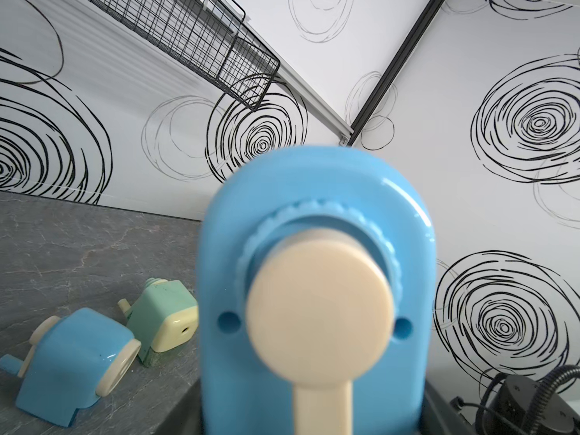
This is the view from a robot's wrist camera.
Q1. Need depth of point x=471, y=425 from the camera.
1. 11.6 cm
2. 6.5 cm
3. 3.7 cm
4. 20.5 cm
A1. 2

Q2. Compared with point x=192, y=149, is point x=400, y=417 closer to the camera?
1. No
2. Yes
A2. 2

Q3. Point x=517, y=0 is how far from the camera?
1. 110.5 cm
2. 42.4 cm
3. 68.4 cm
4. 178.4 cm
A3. 3

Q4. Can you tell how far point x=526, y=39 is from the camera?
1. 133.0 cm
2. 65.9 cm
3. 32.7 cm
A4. 2

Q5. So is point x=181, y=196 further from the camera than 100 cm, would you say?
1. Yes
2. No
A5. 2

